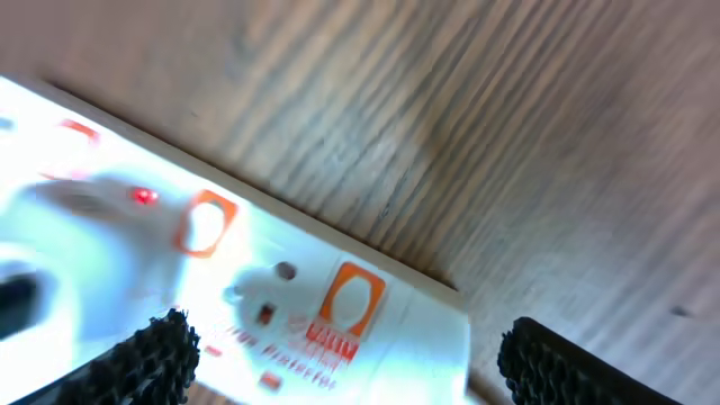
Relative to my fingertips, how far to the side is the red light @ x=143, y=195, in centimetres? Close to 7.1 cm to the left.
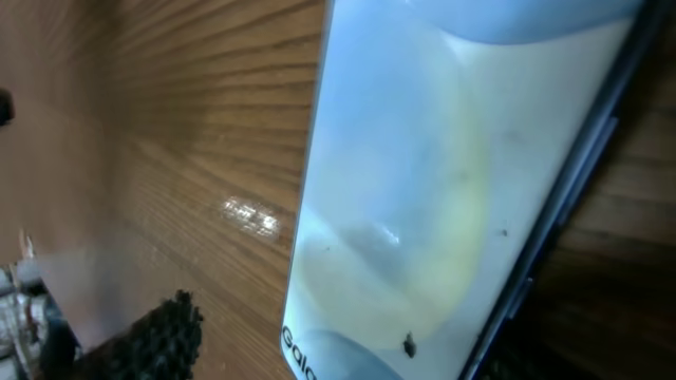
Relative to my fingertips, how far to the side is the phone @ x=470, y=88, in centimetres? Close to 3.0 cm to the right.
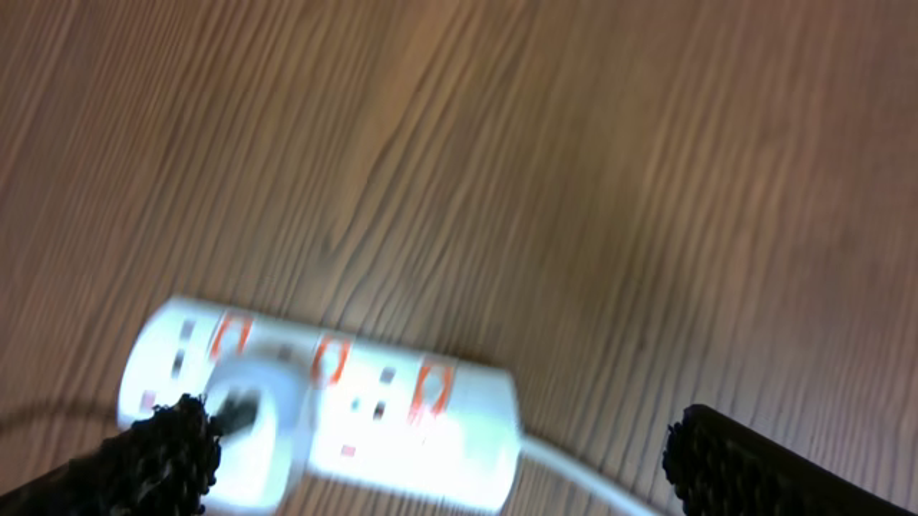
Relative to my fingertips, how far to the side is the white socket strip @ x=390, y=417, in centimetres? Close to 3.2 cm to the left.
